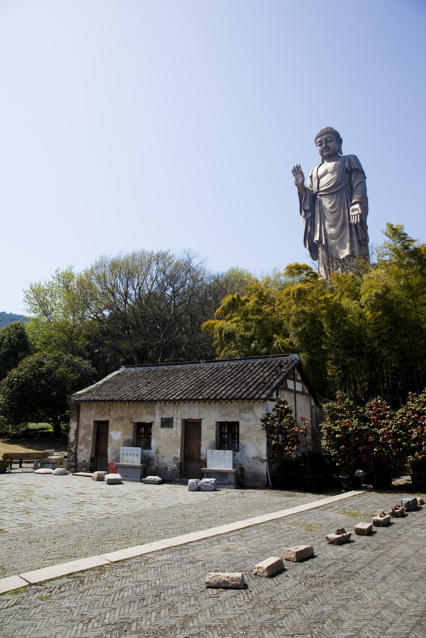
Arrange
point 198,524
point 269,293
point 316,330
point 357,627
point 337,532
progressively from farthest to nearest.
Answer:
1. point 269,293
2. point 316,330
3. point 198,524
4. point 337,532
5. point 357,627

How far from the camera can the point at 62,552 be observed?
596 centimetres

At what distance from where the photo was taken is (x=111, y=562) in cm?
538

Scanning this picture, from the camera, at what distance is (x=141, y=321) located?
30.4 meters

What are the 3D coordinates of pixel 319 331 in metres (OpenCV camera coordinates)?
(4.41, 0.53, 17.56)

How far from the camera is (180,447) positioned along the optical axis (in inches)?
596

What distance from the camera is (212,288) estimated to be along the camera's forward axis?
115 feet

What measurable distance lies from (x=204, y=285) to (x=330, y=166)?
43.4 feet

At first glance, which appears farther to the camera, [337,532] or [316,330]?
[316,330]

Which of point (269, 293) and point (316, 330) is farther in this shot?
point (269, 293)

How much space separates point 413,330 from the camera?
619 inches

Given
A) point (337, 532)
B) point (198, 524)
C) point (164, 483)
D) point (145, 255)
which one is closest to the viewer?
point (337, 532)

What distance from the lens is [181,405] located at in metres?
15.5

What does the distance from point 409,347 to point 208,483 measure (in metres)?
8.90

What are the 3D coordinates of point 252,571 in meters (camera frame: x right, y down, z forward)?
(0.47, 2.98, 4.99)

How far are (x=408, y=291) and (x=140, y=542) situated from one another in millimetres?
13742

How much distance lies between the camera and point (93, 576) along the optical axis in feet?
16.1

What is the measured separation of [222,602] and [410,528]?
4792mm

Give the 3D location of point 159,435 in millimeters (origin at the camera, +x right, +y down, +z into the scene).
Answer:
(-1977, 4361, 15734)

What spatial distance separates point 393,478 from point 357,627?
12.7 m

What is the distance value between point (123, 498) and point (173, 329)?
20530 millimetres

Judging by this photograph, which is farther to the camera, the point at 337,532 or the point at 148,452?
the point at 148,452

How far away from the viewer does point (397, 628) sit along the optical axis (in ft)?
11.8
